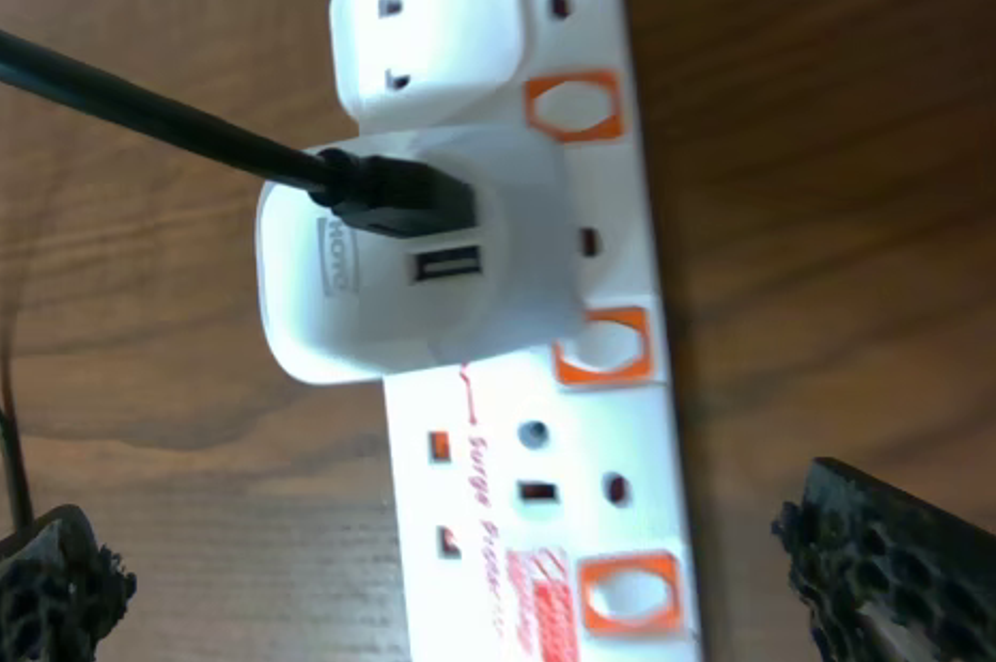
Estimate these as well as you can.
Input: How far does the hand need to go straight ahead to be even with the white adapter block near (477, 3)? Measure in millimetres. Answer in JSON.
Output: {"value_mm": 103}
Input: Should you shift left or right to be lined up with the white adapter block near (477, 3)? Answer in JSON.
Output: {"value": "right"}
